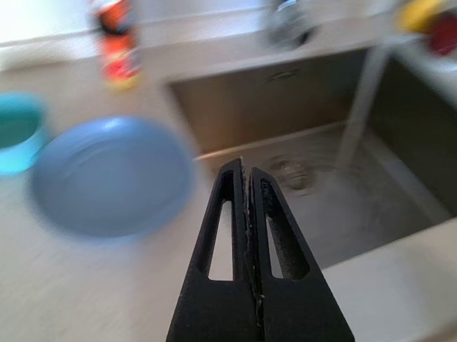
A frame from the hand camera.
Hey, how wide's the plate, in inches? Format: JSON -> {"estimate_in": 8.2}
